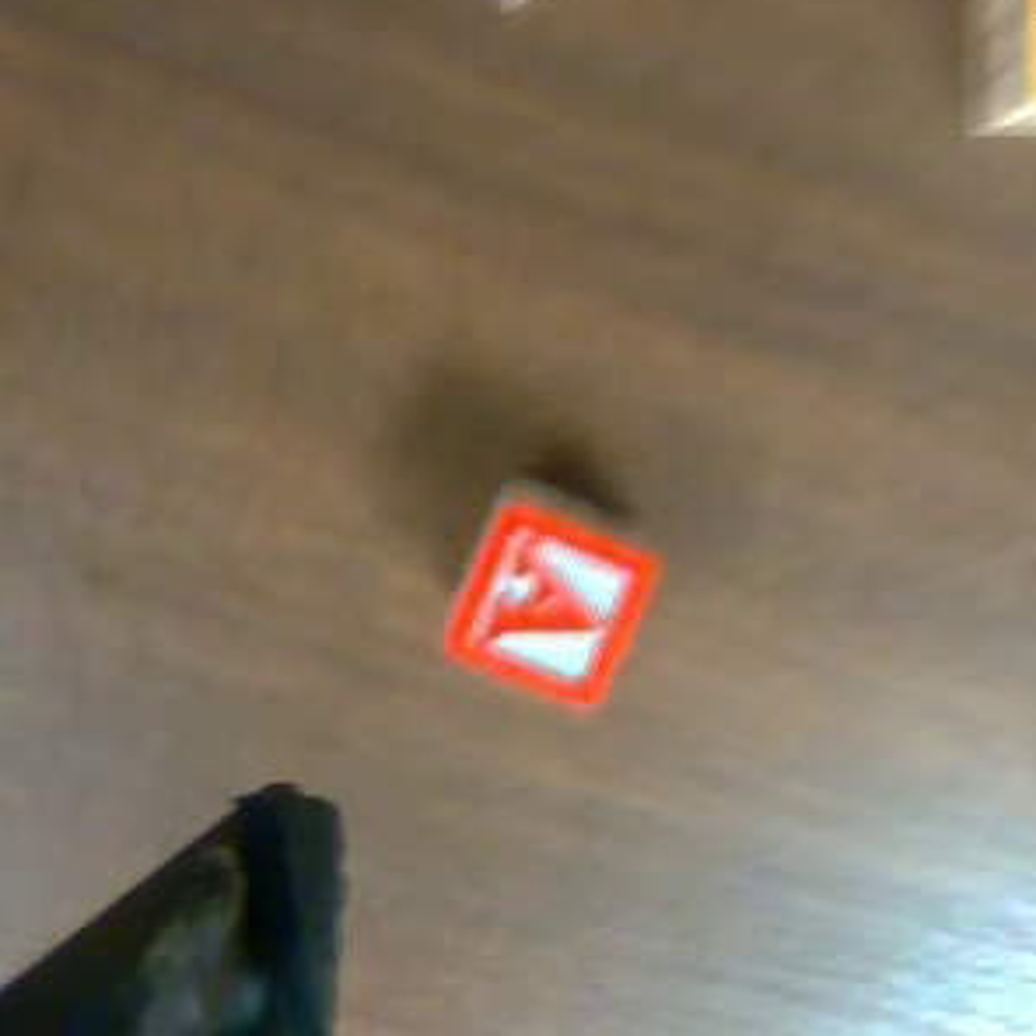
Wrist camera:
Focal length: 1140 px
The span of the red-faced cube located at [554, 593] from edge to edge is 3.2 centimeters.
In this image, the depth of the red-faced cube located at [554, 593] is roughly 20.1 centimeters.
